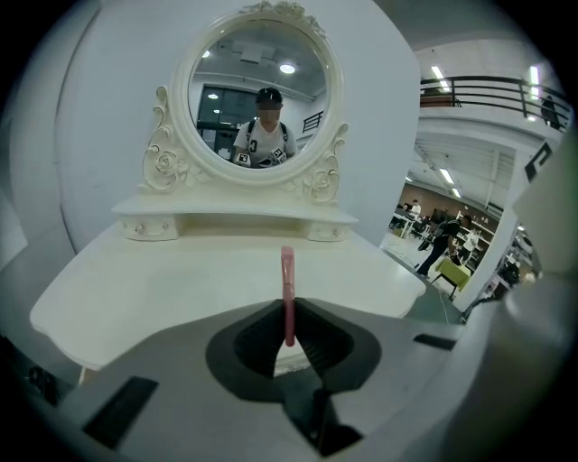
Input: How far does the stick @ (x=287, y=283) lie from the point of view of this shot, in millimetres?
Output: 125 mm.
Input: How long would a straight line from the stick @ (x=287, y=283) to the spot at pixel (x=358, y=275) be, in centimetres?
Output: 26.8 cm.
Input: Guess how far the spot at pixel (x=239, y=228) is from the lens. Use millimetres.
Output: 425 mm.
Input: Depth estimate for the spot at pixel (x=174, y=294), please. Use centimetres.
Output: 17.5 cm.
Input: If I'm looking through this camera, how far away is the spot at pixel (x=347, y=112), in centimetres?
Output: 37.9 cm.
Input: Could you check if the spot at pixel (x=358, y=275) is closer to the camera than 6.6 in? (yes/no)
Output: No.
